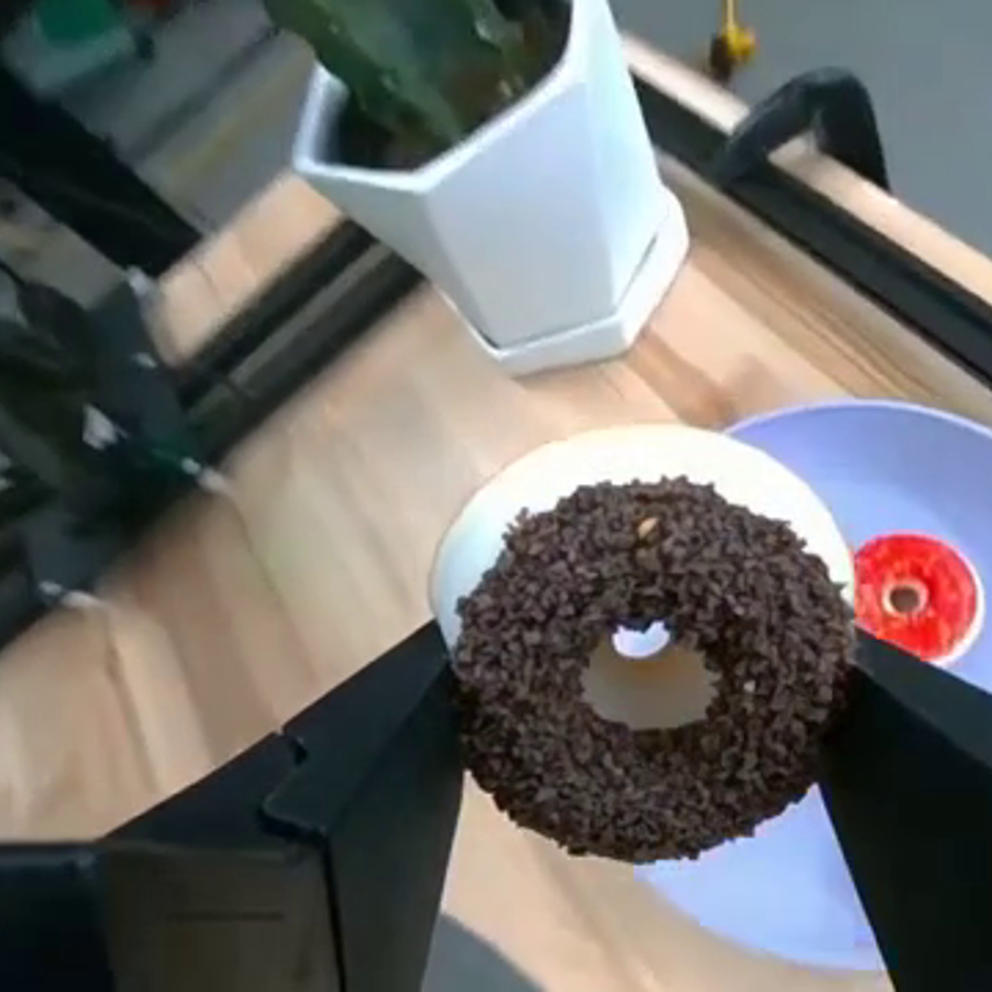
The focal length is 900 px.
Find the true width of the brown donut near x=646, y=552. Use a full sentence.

From the image, the width of the brown donut near x=646, y=552 is estimated at 3.9 cm.

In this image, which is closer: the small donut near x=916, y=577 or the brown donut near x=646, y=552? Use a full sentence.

Of the small donut near x=916, y=577 and the brown donut near x=646, y=552, the one in front from the camera's view is the brown donut.

